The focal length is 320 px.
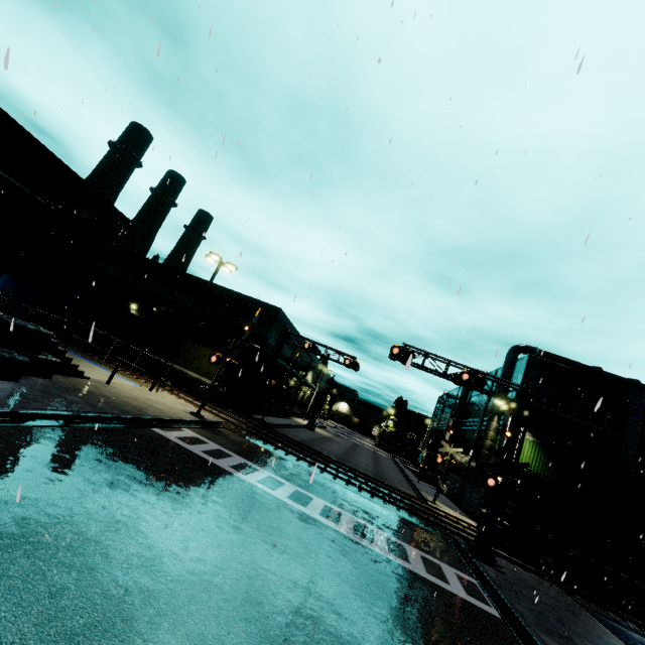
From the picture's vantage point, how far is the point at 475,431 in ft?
116

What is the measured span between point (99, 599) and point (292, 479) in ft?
39.4

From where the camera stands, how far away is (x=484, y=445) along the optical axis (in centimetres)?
2781

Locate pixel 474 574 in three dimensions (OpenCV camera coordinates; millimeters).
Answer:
(6265, 10427, 13320)

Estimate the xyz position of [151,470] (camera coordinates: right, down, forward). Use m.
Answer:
(-5.19, 4.48, 9.79)

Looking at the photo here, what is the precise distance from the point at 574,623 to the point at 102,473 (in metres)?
17.4

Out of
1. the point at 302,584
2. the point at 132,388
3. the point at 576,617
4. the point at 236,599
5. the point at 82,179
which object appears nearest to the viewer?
the point at 236,599

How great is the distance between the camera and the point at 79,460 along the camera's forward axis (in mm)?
8438

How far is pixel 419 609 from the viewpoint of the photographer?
28.1ft

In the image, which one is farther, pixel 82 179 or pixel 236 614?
pixel 82 179

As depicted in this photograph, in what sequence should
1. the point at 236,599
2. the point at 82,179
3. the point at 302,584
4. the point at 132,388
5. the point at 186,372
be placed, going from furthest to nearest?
the point at 186,372
the point at 82,179
the point at 132,388
the point at 302,584
the point at 236,599

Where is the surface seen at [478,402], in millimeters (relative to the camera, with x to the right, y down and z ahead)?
(19041, 9798, 39438)

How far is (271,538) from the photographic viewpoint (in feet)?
29.0

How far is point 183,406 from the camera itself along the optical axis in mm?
20656

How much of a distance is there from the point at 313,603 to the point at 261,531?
8.68 ft

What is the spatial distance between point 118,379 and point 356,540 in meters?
17.4

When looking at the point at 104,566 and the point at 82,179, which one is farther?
the point at 82,179

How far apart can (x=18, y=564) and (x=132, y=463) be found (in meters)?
5.26

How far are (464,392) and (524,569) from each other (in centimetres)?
2632

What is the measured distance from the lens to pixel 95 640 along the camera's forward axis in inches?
160

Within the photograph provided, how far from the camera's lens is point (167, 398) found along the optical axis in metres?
21.0

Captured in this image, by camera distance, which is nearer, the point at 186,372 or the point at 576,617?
the point at 576,617

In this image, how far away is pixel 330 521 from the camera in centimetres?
1226
